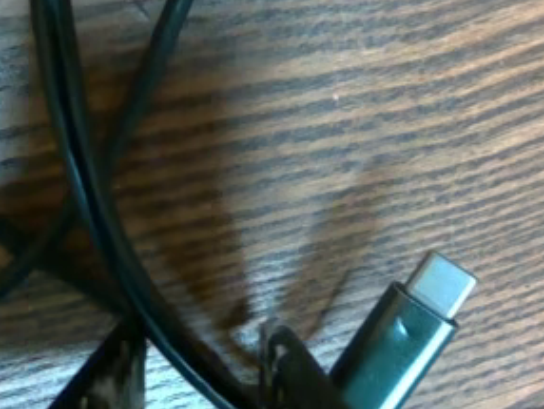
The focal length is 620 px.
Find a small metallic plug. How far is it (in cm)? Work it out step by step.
Position in the image: (404, 335)
Edge pixels: (370, 315), (433, 361)
Apparent size = sqrt((433 - 370)^2 + (361 - 315)^2) = 78 px
True size ≈ 1.1 cm
Depth = focal length * true size / apparent size = 620 * 1.1 / 78 = 8.7 cm
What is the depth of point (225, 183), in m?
0.101
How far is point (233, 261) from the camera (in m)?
0.104
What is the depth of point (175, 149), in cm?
9.8
